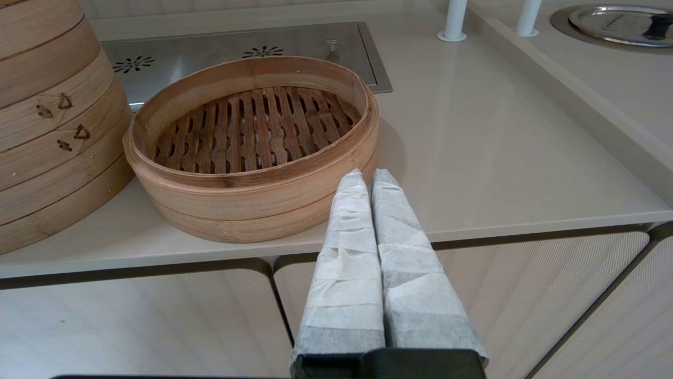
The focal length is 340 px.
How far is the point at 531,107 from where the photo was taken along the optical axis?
50.3 cm

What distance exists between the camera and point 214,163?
39.3 cm

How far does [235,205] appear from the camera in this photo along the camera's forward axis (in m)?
0.316

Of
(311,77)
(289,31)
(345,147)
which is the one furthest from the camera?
(289,31)

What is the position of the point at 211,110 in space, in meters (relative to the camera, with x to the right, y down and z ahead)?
(-0.184, -0.117, 0.491)

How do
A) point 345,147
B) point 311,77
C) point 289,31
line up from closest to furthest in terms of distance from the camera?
point 345,147
point 311,77
point 289,31

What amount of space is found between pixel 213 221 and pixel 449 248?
24.8cm

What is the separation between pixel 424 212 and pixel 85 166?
372 millimetres

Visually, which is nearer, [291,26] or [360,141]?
[360,141]

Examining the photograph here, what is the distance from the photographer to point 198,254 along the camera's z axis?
338 millimetres

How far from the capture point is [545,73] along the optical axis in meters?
0.527

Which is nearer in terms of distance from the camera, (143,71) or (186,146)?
(186,146)

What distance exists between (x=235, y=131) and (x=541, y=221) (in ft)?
1.240

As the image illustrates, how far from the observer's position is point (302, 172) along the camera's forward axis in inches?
12.48

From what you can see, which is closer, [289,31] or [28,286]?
[28,286]

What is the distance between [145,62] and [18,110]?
0.466 metres

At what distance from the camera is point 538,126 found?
1.542 ft

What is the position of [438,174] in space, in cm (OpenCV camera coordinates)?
(12.4, -2.0, 41.8)

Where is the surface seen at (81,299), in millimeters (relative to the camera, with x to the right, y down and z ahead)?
(-280, 119, 367)

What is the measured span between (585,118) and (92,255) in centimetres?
62.0

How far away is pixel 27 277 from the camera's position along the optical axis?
1.130 feet

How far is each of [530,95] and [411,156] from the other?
24.5 centimetres

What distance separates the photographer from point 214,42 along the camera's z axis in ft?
2.514
